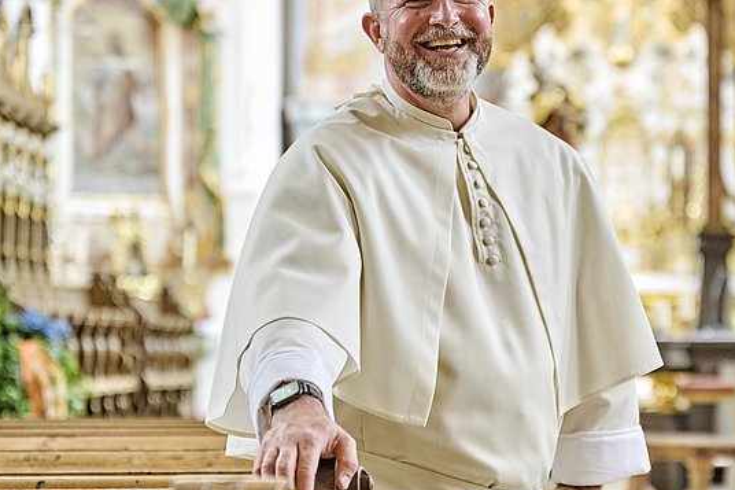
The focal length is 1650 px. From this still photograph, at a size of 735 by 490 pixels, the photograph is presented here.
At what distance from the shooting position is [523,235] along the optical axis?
2.26 m

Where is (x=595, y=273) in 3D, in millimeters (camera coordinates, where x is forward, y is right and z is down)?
(2366, 330, 42)

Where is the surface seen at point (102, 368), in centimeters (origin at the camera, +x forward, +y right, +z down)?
(941, -150, 70)

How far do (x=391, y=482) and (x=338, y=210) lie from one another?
354mm

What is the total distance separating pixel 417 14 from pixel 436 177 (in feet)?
0.76

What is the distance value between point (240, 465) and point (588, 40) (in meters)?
15.4

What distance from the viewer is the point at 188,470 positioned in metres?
2.61

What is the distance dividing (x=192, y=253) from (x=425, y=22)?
1477 centimetres

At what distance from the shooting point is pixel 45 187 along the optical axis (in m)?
11.0

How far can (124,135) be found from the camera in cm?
1654

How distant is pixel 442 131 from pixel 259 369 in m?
0.54

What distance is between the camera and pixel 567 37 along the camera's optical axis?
17.8 metres

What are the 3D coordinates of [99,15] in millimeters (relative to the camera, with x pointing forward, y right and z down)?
(16376, -2634, -2252)

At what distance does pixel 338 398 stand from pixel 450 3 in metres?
0.54

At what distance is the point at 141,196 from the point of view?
1659cm

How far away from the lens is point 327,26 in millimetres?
18621

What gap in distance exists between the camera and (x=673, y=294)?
55.4 ft

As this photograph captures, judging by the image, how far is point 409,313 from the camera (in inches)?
83.3

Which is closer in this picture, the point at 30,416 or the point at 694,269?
the point at 30,416

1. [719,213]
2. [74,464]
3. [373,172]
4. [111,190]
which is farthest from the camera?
[111,190]

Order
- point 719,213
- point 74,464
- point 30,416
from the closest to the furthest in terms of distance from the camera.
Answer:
point 74,464 < point 30,416 < point 719,213

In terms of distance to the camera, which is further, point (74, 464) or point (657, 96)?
point (657, 96)
